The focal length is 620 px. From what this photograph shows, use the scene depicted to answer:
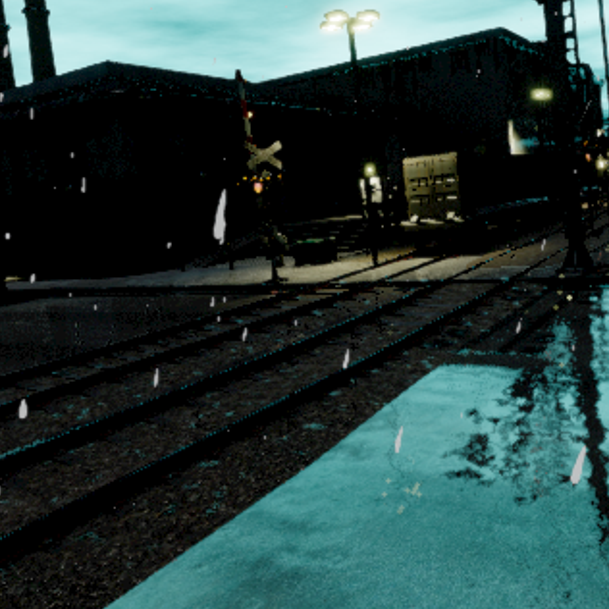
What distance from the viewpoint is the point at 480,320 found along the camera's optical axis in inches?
519

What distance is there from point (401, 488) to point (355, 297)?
1133 cm

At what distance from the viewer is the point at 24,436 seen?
34.0 ft

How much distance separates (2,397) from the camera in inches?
497

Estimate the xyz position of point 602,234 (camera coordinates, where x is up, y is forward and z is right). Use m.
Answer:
(3.00, 24.82, 12.96)

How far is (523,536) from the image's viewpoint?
5379 millimetres

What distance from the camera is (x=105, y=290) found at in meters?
28.2

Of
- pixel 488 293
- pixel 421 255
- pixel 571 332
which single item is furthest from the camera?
pixel 421 255

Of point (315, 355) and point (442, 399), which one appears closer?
point (442, 399)

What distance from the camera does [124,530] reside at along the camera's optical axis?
21.7 feet

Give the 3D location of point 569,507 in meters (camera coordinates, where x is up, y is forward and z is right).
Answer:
(-1.86, 5.65, 2.47)

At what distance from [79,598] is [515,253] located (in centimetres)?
1899

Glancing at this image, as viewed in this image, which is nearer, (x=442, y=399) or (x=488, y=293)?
(x=442, y=399)

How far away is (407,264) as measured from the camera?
23034 mm

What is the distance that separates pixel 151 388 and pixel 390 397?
4687 millimetres

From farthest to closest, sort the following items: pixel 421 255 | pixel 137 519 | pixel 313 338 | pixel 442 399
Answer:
pixel 421 255 → pixel 313 338 → pixel 442 399 → pixel 137 519

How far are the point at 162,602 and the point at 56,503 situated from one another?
244 centimetres

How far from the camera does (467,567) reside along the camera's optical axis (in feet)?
16.9

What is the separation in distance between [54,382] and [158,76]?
24571 mm

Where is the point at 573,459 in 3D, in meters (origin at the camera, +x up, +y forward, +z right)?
(-1.66, 6.52, 2.92)

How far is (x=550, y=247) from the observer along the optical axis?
22.2m

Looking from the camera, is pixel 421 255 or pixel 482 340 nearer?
pixel 482 340

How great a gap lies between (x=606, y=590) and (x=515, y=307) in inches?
403
